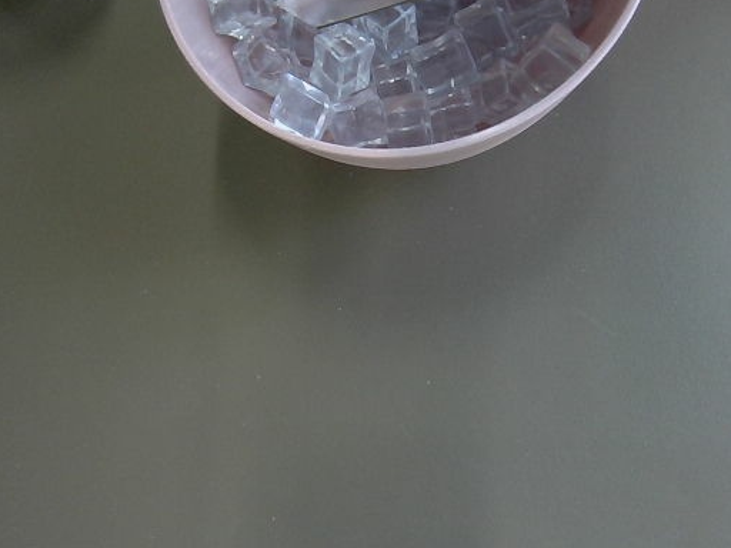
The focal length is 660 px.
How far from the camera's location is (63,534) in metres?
0.338

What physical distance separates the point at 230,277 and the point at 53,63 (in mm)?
166

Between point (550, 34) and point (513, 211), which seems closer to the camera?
point (550, 34)

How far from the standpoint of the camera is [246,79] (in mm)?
298

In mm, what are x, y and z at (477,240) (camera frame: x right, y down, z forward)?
(56, -17, 329)

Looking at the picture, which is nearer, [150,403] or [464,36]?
[464,36]

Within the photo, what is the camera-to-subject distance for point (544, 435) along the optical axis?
12.19 inches

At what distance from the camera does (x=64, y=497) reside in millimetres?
341

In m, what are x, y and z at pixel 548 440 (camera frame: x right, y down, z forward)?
(0.087, 0.079, 0.309)

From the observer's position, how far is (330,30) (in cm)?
29.2

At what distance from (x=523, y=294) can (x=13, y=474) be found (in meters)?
0.279

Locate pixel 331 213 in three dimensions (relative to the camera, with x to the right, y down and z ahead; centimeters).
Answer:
(-1.7, -3.1, 34.3)

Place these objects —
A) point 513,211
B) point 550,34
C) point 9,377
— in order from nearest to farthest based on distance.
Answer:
point 550,34
point 513,211
point 9,377

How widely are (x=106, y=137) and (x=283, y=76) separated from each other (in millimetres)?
132

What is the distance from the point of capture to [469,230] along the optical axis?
330 mm

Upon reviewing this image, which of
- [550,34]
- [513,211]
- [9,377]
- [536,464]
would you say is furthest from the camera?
[9,377]

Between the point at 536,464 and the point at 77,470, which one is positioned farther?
the point at 77,470

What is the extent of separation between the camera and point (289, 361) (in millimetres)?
334

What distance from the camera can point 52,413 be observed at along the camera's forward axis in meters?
0.349

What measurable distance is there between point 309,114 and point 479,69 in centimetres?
7.6

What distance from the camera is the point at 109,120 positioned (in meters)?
0.371

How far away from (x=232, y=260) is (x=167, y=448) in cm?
10.1

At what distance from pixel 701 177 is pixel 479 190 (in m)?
0.107
